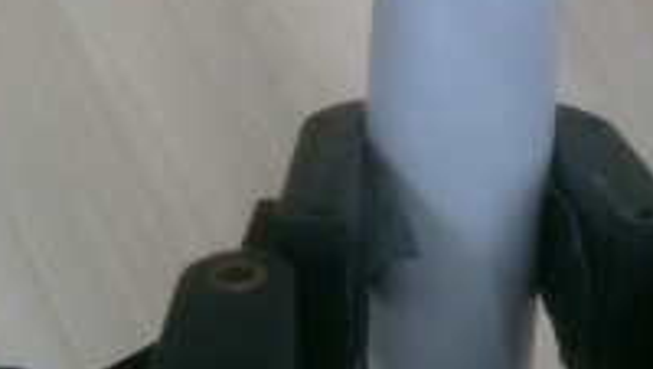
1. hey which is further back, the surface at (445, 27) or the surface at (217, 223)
the surface at (217, 223)
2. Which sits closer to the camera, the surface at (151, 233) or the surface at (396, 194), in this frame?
the surface at (396, 194)
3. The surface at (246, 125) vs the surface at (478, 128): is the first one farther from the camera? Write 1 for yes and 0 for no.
1
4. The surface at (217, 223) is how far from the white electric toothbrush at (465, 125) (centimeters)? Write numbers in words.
eleven centimetres
